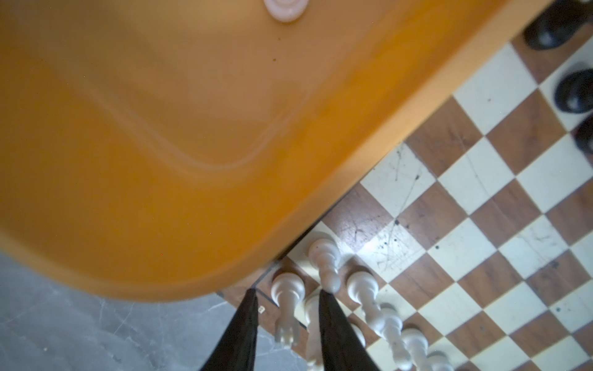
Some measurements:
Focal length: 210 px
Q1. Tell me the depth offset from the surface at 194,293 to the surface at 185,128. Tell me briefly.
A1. About 51 mm.

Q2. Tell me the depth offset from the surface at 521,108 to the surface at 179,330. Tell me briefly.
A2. About 58 mm.

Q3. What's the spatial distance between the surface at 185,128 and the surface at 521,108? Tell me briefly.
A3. roughly 152 mm

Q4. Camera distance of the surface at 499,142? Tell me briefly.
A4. Close to 92 mm.

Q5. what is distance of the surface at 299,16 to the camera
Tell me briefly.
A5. Approximately 91 mm.

